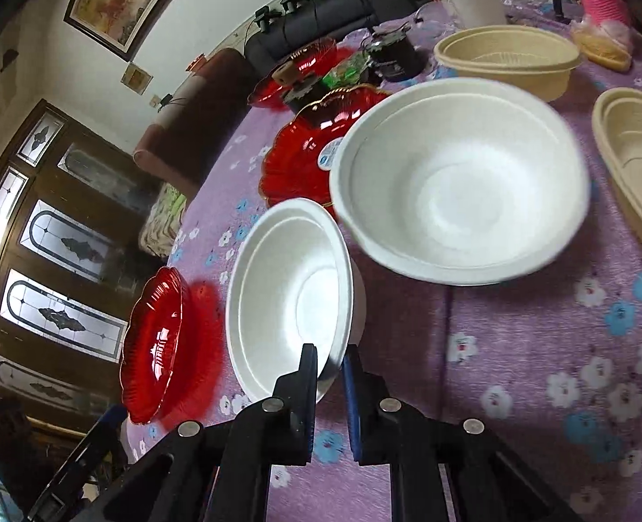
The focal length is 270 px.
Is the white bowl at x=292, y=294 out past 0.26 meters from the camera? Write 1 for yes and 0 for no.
0
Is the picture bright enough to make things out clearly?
Yes, it's well lit
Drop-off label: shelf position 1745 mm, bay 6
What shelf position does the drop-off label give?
The label gives a shelf position of 1745 mm.
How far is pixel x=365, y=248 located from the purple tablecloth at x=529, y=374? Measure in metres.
0.112
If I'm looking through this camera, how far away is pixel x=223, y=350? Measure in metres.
0.246
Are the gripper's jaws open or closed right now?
Slightly open
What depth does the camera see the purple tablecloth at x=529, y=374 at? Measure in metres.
0.102
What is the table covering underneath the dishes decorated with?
Flowers
